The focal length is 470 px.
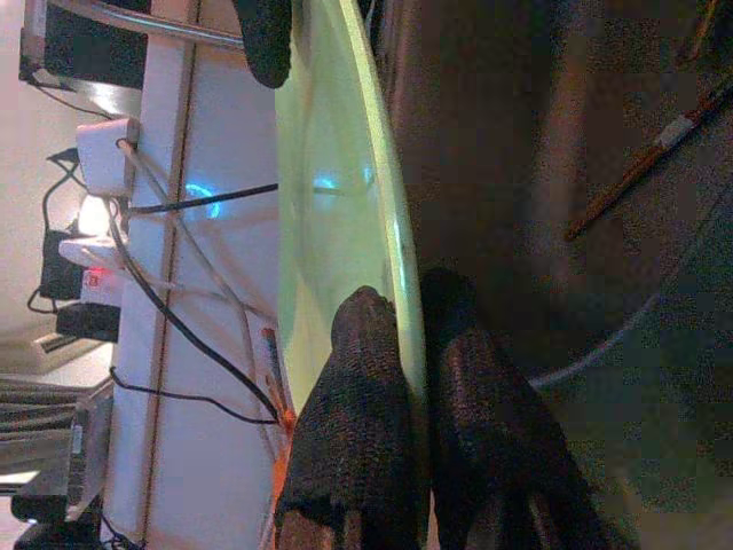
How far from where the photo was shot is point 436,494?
6.6 centimetres

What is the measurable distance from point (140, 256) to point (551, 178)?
1.322ft

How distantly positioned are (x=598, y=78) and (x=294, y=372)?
0.355 m

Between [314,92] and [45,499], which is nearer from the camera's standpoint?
[314,92]

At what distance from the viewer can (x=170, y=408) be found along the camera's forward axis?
1.588 ft

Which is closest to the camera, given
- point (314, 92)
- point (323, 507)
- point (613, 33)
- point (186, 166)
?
point (323, 507)

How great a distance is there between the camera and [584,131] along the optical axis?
40.2cm

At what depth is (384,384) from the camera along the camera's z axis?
68 millimetres

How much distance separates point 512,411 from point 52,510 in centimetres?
60.9

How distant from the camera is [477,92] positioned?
42.6 centimetres

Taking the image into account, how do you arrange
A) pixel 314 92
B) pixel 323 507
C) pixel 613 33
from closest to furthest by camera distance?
pixel 323 507 < pixel 314 92 < pixel 613 33

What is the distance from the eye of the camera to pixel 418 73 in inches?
16.53

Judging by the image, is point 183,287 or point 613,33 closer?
point 613,33

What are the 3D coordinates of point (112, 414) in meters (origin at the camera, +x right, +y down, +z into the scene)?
(-0.260, 0.136, 0.465)

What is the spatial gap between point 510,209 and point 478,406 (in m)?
0.395

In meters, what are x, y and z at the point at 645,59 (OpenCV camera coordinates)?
(0.210, -0.169, 0.350)

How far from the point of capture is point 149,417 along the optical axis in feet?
1.553

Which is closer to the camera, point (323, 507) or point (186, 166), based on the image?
point (323, 507)

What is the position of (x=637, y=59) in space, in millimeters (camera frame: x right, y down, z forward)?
(208, -172, 357)

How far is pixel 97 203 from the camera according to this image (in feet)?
1.602

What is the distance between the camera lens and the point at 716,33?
0.988 ft

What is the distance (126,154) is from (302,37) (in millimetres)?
333

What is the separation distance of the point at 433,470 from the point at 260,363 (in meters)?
0.449
